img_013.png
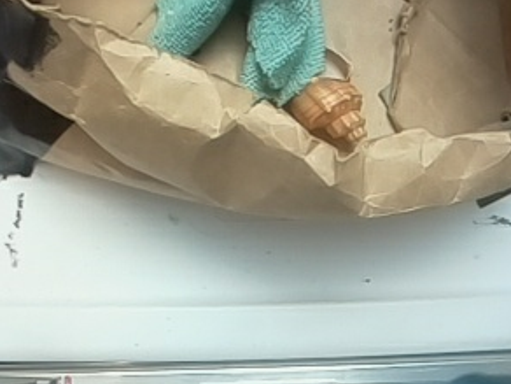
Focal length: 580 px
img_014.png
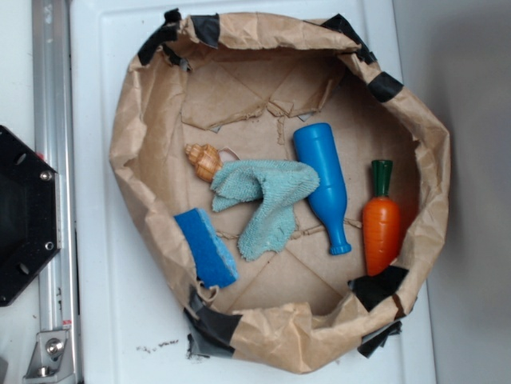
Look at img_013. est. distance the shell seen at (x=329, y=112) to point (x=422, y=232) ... 8 cm
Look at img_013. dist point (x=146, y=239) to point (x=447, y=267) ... 16 cm
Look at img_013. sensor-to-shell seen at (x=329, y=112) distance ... 28 cm
